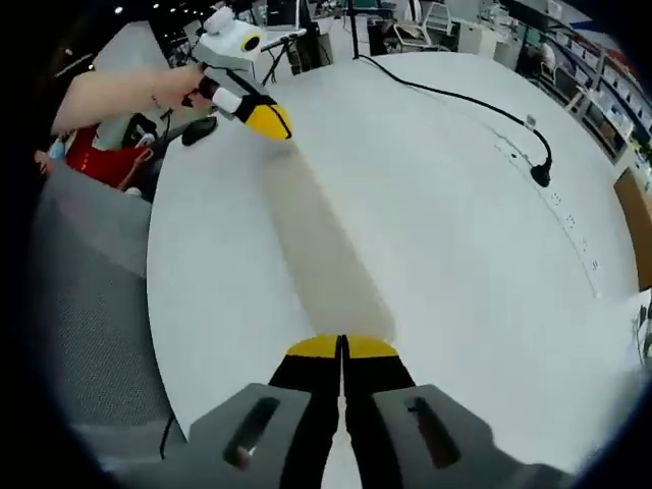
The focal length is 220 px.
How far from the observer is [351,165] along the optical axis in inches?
10.07

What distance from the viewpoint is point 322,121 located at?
0.309 m

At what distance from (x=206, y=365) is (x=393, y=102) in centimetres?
46.9

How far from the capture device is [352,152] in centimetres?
26.6

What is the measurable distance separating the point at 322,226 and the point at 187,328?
0.664 feet

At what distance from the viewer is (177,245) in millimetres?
249

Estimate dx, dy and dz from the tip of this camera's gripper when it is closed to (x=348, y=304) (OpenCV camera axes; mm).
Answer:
(-1, 2, 55)

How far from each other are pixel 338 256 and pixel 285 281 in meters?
0.058

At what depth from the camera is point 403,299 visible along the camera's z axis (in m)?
0.180

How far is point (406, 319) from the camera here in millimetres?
172

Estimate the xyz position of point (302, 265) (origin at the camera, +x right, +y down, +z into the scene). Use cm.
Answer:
(-3.4, 2.6, 20.5)

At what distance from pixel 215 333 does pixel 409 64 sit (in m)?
0.673

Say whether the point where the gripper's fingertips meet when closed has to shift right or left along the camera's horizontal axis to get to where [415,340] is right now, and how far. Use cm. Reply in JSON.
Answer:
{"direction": "right", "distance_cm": 5.6}

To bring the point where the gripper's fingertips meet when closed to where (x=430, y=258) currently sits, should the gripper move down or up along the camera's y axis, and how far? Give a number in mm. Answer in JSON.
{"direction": "up", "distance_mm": 37}

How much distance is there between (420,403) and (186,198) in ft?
1.256

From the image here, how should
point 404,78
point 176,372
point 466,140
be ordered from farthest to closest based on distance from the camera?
point 404,78 → point 466,140 → point 176,372

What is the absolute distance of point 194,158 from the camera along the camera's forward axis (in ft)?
1.111

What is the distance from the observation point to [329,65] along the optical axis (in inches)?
17.35

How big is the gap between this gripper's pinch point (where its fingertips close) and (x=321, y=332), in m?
0.061

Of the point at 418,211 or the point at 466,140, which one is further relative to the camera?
the point at 466,140

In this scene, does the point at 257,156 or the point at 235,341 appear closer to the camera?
the point at 235,341

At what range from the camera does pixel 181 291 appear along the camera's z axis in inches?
8.50

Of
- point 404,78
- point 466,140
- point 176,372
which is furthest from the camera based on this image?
point 404,78

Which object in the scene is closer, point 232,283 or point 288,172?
point 232,283

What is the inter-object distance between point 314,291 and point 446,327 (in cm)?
12.6

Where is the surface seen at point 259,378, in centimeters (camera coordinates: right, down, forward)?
(-7.5, 13.4, 16.4)

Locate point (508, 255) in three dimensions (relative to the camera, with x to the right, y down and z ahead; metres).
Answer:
(0.184, 0.018, 0.177)
